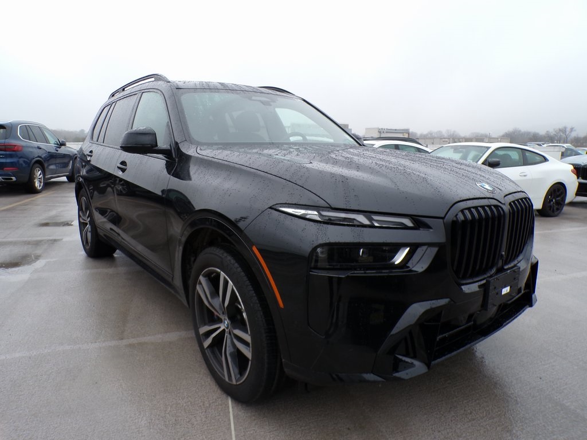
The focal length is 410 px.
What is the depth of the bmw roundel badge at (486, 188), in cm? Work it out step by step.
Edge pixels: (475, 182), (494, 190)
Physical size ≈ 9.5 cm
Size in the image = √((494 - 475)² + (190 - 182)²) = 21 px
Distance from the camera = focal length × physical size / size in the image = 410 × 9.5 / 21 = 185.5 cm
